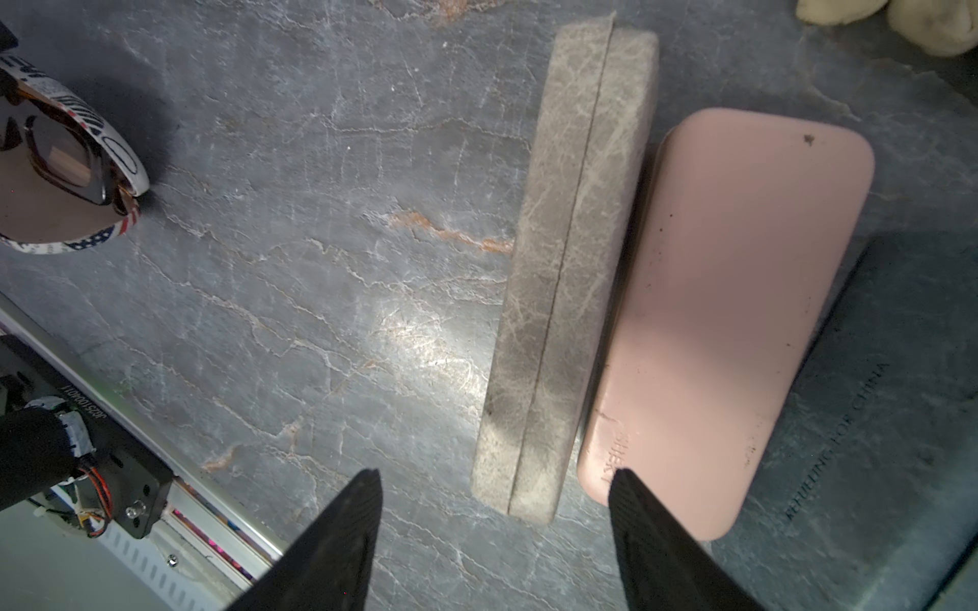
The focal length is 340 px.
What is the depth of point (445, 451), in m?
0.207
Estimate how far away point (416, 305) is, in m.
0.197
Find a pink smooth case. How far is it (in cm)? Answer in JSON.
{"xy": [762, 181], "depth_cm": 12.3}
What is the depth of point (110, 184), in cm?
20.7
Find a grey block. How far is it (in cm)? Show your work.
Position in the image: (626, 96)
Endpoints: (560, 270), (613, 281)
Size in pixels = sqrt((613 - 560)**2 + (281 - 270)**2) = 54 px
True size ~ 1.7 cm
Depth = focal length * true size / size in pixels = 340 * 1.7 / 54 = 10.7 cm
